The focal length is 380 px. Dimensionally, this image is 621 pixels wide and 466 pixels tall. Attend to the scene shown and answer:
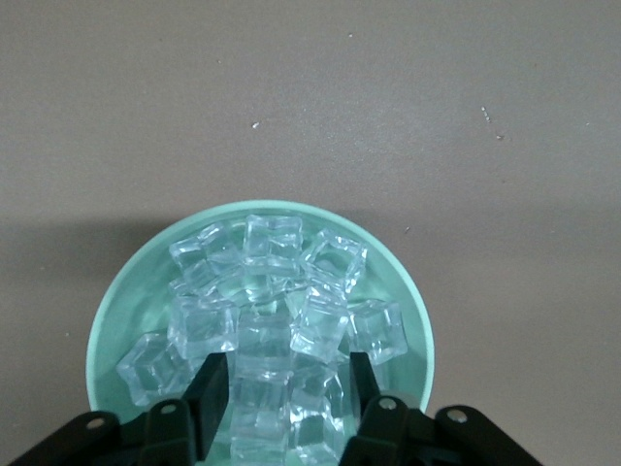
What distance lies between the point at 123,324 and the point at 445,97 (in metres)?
0.18

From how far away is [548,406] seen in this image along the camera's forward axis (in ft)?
0.72

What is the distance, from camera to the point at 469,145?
0.20m

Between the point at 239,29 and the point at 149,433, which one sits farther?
the point at 239,29

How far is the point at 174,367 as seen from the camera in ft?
0.53

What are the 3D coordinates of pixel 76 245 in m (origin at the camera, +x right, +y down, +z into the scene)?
(-0.116, 0.005, 0.183)

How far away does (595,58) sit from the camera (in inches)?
7.82

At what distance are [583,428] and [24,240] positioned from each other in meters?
0.33

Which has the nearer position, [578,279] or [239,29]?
[239,29]

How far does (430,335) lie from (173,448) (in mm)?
103

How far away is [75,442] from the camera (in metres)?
0.10

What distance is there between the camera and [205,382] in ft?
0.43

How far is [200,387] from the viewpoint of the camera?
12.8 cm

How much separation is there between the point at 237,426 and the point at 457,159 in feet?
0.56

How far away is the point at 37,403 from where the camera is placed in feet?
0.62

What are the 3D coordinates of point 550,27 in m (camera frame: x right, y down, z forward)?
(0.124, -0.108, 0.194)

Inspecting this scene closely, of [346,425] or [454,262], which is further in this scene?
[454,262]
